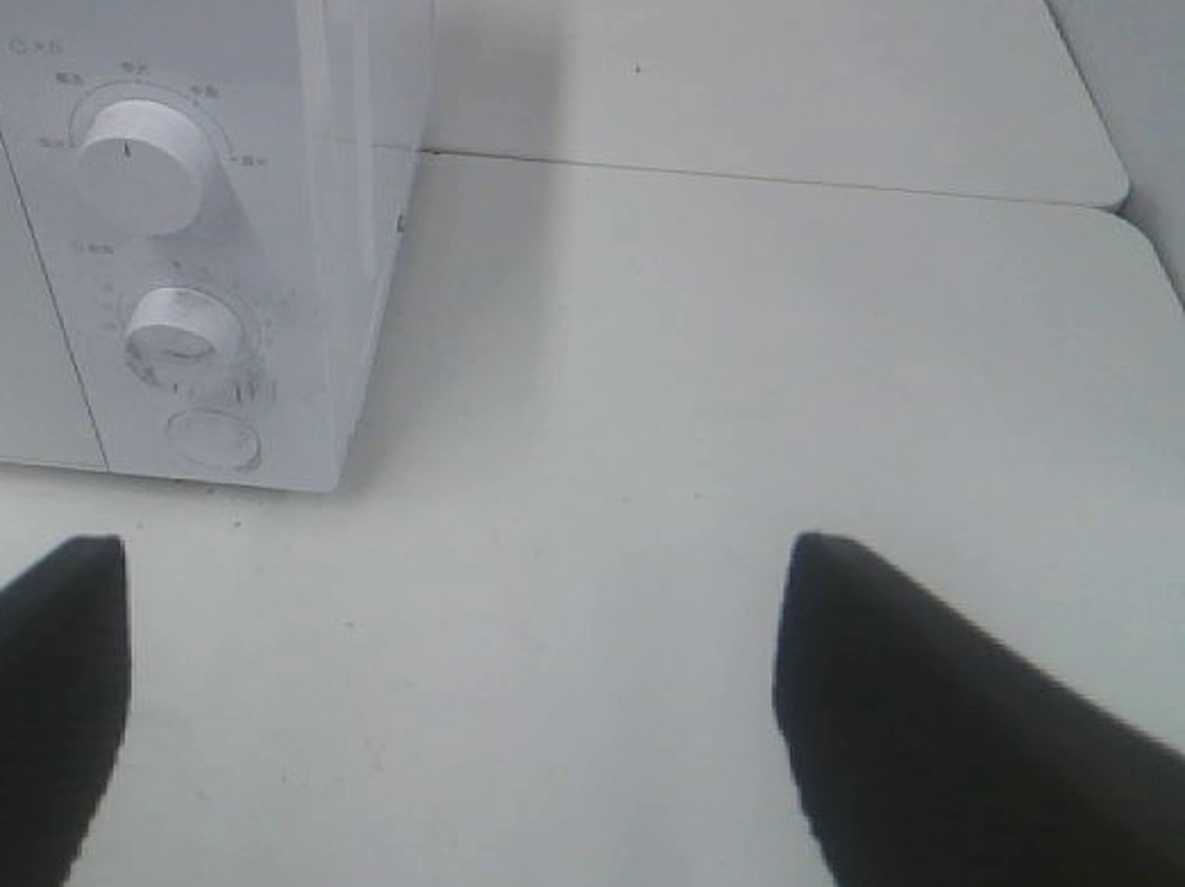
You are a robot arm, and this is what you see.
Q: If the photo were mistakenly rotated 180 degrees and then flipped top-to-bottom, which side of centre would the round button at (148, 166) be on, left or right?
A. right
B. left
A: A. right
Q: If the image were displayed upside down on a monitor, which of the dial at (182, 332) or the round button at (148, 166) would a viewer see further up the screen?
A. the round button
B. the dial
A: B. the dial
